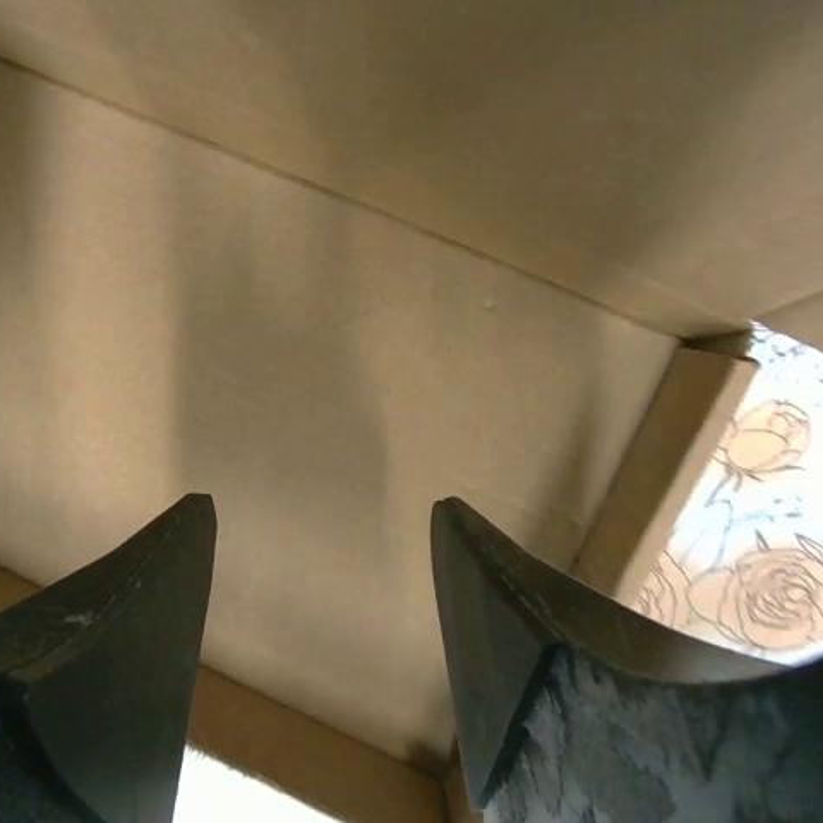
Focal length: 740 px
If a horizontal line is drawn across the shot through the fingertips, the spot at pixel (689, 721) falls below it.
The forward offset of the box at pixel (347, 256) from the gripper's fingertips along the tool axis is 2.6 inches.
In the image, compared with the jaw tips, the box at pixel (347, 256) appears higher.
